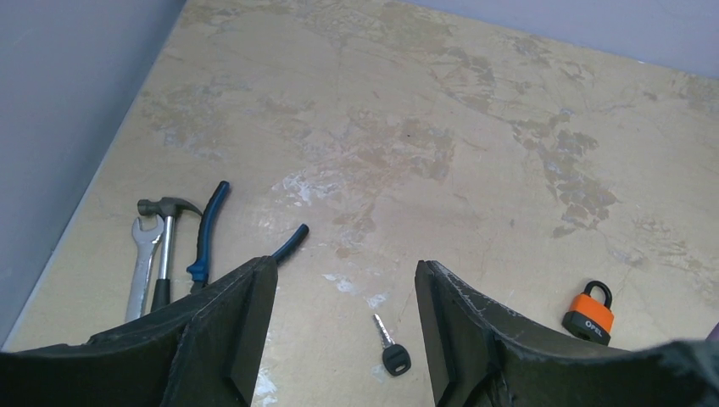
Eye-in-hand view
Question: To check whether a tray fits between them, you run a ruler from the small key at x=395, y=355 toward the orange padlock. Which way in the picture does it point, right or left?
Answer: Right.

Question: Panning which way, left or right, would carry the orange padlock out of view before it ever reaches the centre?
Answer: Left.

